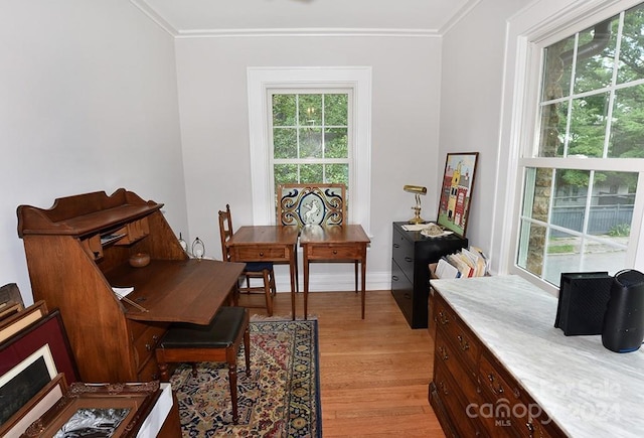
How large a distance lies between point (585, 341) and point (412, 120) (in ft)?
8.01

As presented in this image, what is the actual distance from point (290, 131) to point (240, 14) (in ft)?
3.50

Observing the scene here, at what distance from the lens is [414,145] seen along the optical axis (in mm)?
3258

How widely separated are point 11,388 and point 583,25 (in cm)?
269

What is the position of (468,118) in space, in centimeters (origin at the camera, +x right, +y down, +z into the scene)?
(114, -79, 258)

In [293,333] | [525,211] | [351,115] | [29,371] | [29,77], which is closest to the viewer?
[29,371]

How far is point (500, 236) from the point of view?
84.6 inches

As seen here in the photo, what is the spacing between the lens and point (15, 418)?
1.02m

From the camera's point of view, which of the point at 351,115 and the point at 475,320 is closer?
the point at 475,320

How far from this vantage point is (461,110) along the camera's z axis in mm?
2709

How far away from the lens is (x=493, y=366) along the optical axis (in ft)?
4.03

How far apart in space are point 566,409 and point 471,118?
2.12 m

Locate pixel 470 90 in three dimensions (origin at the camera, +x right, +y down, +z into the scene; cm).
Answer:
(114, -99, 254)

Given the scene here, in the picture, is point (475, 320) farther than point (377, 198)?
No

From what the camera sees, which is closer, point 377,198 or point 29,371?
point 29,371

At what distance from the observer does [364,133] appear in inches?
126

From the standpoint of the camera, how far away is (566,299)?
4.07 feet

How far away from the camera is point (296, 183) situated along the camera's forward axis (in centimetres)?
327

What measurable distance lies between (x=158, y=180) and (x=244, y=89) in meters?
1.17

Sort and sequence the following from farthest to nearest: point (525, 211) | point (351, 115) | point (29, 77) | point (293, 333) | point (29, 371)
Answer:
1. point (351, 115)
2. point (293, 333)
3. point (525, 211)
4. point (29, 77)
5. point (29, 371)

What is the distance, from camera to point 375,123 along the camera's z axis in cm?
320

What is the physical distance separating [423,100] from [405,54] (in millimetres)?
449

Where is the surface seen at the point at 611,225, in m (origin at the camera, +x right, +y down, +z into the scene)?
(1.26, 0.03, 1.44)
